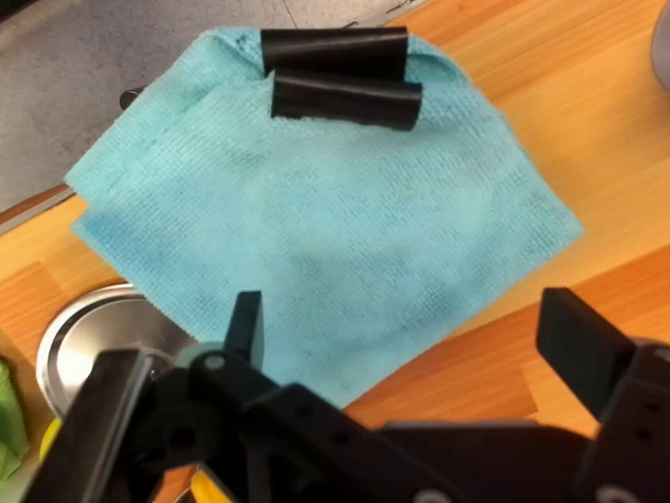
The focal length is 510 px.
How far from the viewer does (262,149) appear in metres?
0.194

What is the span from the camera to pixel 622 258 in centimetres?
24.9

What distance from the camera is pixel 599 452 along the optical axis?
0.259 feet

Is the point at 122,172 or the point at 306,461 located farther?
the point at 122,172

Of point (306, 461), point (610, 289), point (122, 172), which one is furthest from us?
point (610, 289)

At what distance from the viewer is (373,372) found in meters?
0.236

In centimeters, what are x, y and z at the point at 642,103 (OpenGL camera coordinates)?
(13.1, 6.4, -22.5)

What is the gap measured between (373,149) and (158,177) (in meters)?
0.083

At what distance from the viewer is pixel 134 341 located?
24.9cm

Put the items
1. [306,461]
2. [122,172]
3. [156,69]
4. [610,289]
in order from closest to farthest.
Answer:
1. [306,461]
2. [122,172]
3. [610,289]
4. [156,69]

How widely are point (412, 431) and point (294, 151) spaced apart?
0.128 meters

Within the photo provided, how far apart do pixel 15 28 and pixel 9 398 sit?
0.609m

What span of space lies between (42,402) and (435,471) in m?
0.378

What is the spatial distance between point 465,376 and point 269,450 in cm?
20.2

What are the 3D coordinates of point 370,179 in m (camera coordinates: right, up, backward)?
(0.014, 0.028, -0.203)

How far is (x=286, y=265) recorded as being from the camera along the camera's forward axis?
215mm

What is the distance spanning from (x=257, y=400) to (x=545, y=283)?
196 millimetres

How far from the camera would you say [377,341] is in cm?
23.0

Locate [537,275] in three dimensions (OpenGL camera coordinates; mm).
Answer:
(97, -12, -250)

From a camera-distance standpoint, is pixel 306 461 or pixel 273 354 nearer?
pixel 306 461

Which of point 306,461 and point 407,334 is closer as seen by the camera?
point 306,461

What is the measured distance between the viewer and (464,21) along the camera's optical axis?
21.8 centimetres

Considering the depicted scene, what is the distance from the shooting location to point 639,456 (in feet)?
0.261
